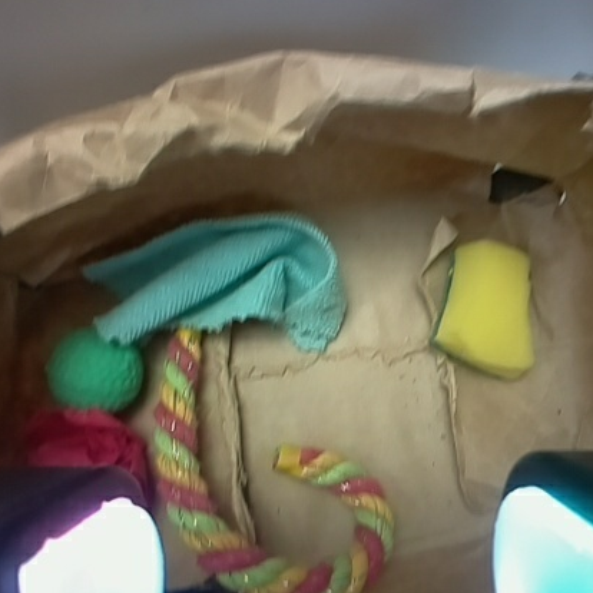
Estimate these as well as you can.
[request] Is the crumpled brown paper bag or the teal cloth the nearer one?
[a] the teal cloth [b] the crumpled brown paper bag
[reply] b
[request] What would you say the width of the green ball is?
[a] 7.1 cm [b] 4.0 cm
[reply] b
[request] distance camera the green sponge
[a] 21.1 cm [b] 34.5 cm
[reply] a
